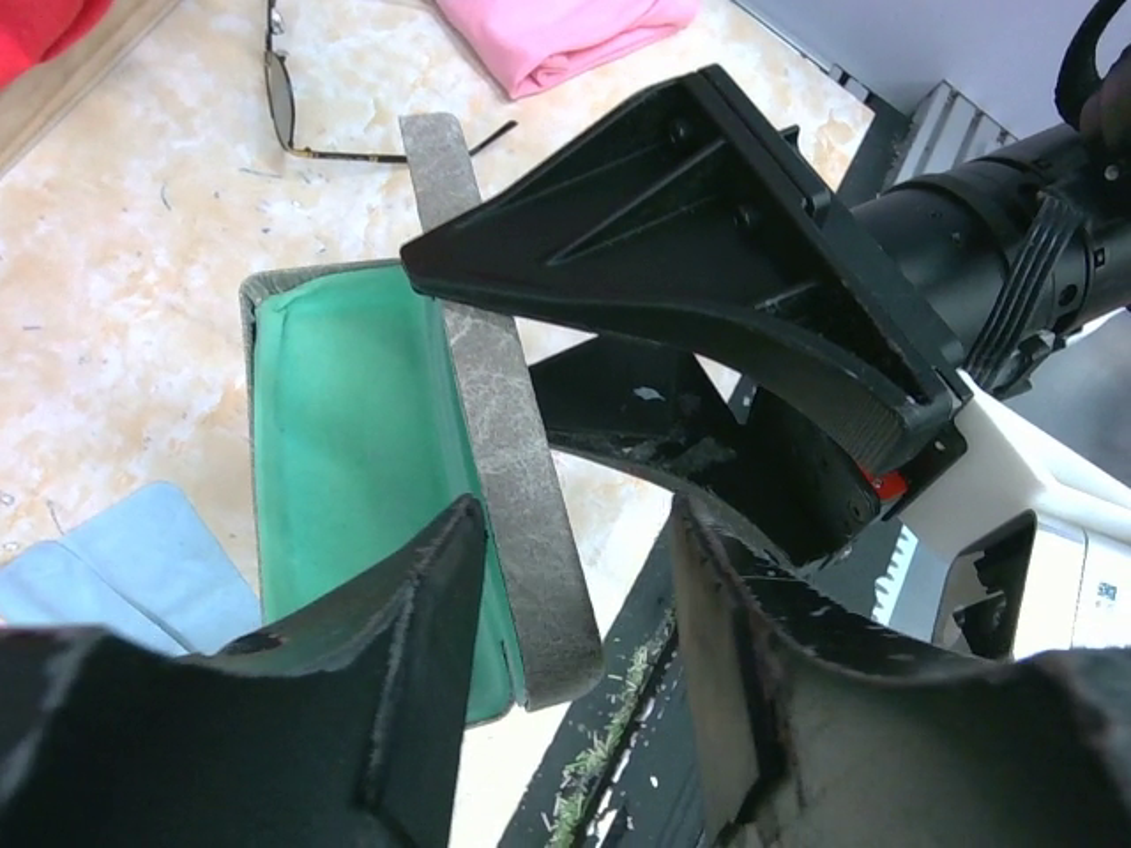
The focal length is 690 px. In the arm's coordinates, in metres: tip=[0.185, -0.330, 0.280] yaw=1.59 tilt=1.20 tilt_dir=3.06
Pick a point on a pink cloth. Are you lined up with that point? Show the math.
Pink cloth: pixel (536, 45)
Where the gripper would land, going straight down: (578, 513)
Error right in the image ≈ 0.024 m, after correcting for the viewing angle (in raw pixels, the point is left of the landing spot)
Error up in the image ≈ 0.363 m
Image right, in the arm's axes = (cos(yaw), sin(yaw)) = (cos(1.59), sin(1.59)) = (-0.019, 1.000)
Image up, in the arm's axes = (-sin(yaw), cos(yaw)) = (-1.000, -0.019)
Move = error right × image right + error up × image up = 0.024 × (-0.019, 1.000) + 0.363 × (-1.000, -0.019) = (-0.363, 0.017) m
Target = tip + move = (0.185, -0.330) + (-0.363, 0.017) = (-0.178, -0.313) m
Distance to move = √((-0.363)² + 0.017²) = 0.363 m
Lined up (within 0.02 m)? 0.363 ≥ 0.02, so no
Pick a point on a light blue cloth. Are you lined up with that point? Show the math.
Light blue cloth: pixel (144, 573)
Where the gripper would land, going straight down: (578, 513)
Error right in the image ≈ -0.167 m
Error up in the image ≈ 0.006 m, after correcting for the viewing angle (in raw pixels, the point is below the landing spot)
Image right, in the arm's axes = (cos(yaw), sin(yaw)) = (cos(1.59), sin(1.59)) = (-0.019, 1.000)
Image up, in the arm's axes = (-sin(yaw), cos(yaw)) = (-1.000, -0.019)
Move = error right × image right + error up × image up = -0.167 × (-0.019, 1.000) + 0.006 × (-1.000, -0.019) = (-0.003, -0.167) m
Target = tip + move = (0.185, -0.330) + (-0.003, -0.167) = (0.182, -0.497) m
Distance to move = √((-0.003)² + (-0.167)²) = 0.167 m
Lined up (within 0.02 m)? 0.167 ≥ 0.02, so no
